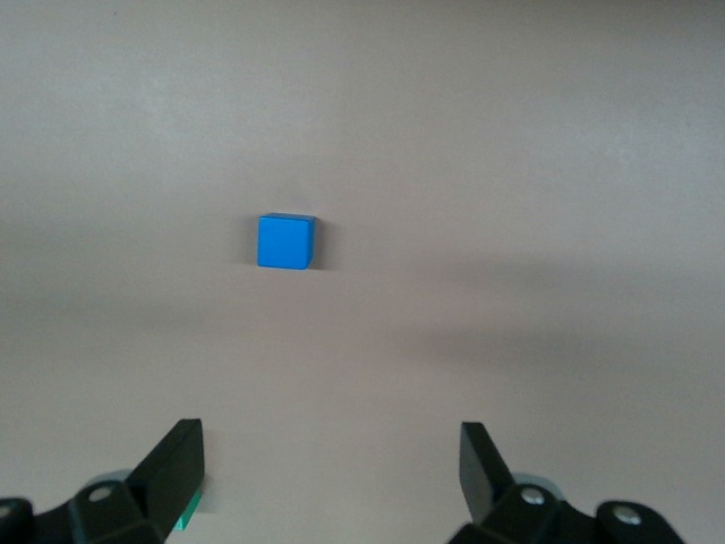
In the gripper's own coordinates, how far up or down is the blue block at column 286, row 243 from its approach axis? Up 0.059 meters
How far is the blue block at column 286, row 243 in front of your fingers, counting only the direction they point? About 0.271 meters
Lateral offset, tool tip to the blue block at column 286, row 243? Left 0.064 meters
